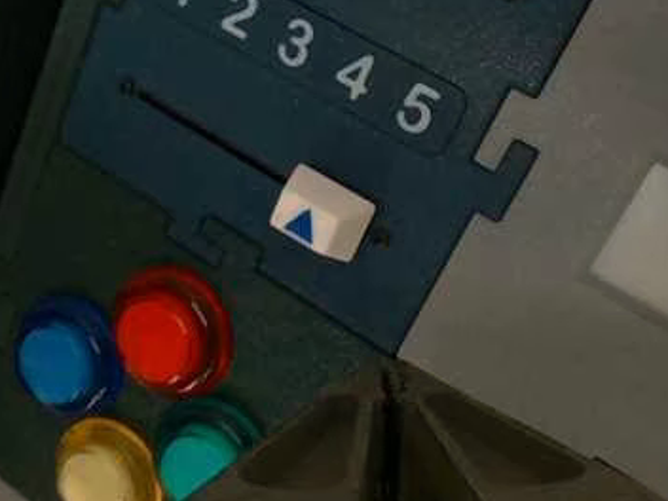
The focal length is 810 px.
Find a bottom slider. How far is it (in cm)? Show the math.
Location: (321, 217)
Endpoints: (280, 191), (363, 238)
Size in pixels = sqrt((363 - 280)^2 + (238 - 191)^2) = 95 px
Actual size ≈ 2.0 cm
Depth = focal length * actual size / size in pixels = 810 * 2.0 / 95 = 17.1 cm
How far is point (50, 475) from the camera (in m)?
0.223
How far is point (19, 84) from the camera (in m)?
0.227
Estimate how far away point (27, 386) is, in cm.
21.0
